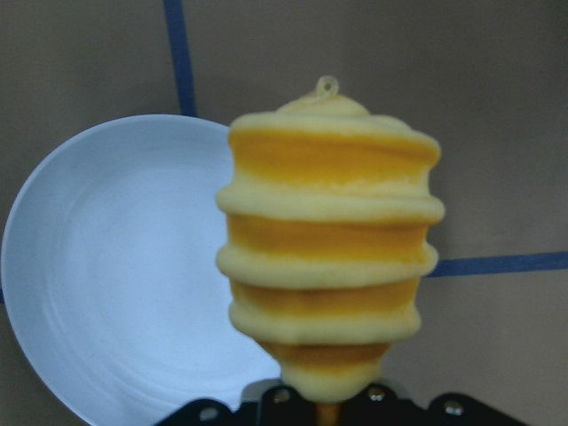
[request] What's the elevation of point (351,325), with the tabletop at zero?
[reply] Measured up from the tabletop, point (351,325) is at 0.128 metres.
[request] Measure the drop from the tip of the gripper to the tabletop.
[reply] The fingertips are 0.084 metres off the tabletop.
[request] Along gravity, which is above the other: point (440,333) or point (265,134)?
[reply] The one that's higher is point (265,134).
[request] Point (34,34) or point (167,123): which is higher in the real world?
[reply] Of point (34,34) and point (167,123), point (167,123) is higher.
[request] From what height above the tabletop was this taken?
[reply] The lens's height over the tabletop is 0.227 metres.
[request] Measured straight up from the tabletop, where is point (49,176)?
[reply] Measured up from the tabletop, point (49,176) is at 0.027 metres.
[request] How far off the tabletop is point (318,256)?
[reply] Measured up from the tabletop, point (318,256) is at 0.128 metres.
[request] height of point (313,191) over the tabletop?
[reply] Point (313,191) is 0.127 metres above the tabletop.
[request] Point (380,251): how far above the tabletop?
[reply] Point (380,251) is 0.123 metres above the tabletop.
